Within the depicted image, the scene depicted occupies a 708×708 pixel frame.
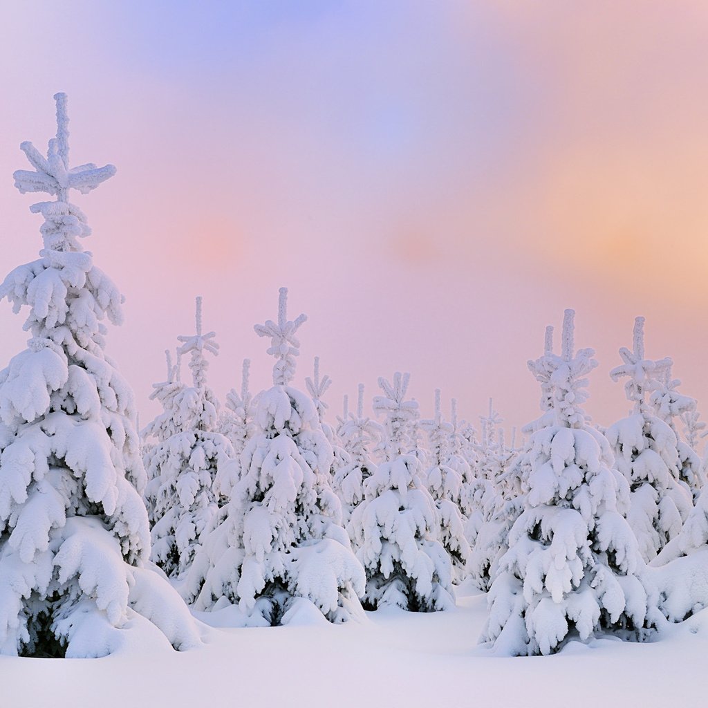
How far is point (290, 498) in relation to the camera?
53.8 feet

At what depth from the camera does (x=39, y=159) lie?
11.3 m

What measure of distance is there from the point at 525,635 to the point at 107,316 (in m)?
9.53

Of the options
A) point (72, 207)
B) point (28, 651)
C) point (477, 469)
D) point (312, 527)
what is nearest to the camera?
point (28, 651)

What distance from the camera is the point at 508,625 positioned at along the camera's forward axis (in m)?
12.7

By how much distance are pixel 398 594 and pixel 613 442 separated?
8.55 m

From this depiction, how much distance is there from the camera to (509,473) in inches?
642

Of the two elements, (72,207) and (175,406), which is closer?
(72,207)

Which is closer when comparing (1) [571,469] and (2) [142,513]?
(2) [142,513]

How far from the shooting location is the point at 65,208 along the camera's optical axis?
11.2 m

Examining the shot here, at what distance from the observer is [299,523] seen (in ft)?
56.5

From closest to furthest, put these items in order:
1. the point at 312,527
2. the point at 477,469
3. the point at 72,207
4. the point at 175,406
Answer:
1. the point at 72,207
2. the point at 312,527
3. the point at 175,406
4. the point at 477,469

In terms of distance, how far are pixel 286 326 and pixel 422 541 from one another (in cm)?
932

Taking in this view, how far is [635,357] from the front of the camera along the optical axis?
21.4 m

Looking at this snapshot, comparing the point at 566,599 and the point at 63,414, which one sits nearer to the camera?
the point at 63,414

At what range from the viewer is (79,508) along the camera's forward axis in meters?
10.4

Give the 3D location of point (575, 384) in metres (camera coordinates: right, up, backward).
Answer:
(4.69, -0.65, -14.20)

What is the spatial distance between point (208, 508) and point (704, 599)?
17.4m

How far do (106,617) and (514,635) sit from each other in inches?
291

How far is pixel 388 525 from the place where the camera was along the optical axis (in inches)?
875

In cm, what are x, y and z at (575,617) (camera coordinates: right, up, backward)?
(402, -477, -1216)

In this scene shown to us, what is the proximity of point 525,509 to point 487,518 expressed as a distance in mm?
18234

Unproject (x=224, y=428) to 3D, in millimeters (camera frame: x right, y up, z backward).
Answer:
(-8715, -4997, -45125)
